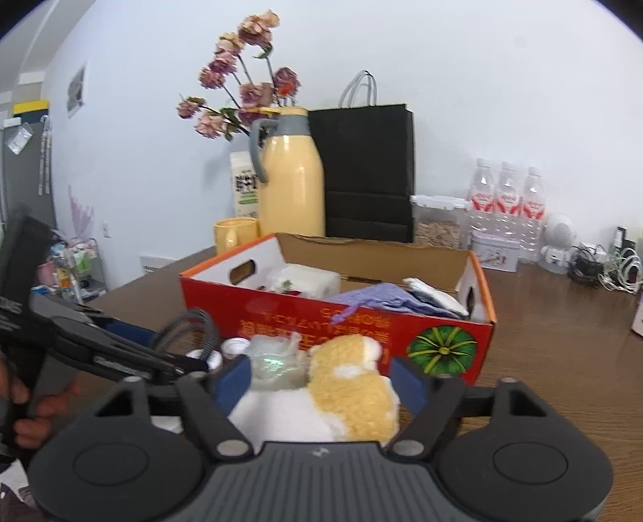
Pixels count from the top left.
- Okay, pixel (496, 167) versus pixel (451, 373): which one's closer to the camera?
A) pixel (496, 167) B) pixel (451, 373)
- B) pixel (451, 373)
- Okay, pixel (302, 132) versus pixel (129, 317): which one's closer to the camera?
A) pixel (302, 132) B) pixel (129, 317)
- B) pixel (129, 317)
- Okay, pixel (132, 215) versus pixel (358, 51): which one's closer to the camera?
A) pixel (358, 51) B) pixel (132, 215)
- A) pixel (358, 51)
